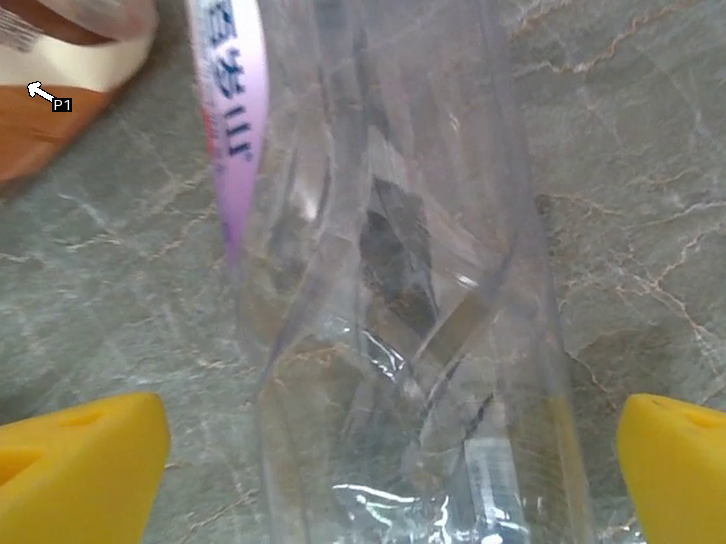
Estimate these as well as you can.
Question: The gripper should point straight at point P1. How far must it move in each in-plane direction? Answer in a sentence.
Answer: Shift 6.8 cm left and 5.4 cm up.

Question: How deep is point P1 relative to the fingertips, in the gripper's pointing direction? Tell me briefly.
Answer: 2.9 cm or so.

